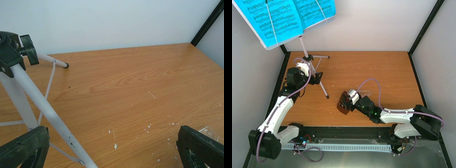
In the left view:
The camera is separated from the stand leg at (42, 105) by 157 millimetres.
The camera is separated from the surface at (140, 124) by 385 millimetres.
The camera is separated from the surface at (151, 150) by 341 millimetres.
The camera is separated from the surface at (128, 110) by 406 millimetres.
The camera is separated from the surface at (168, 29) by 670 millimetres.
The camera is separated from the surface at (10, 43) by 146 millimetres.
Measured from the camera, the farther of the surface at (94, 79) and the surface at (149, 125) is the surface at (94, 79).
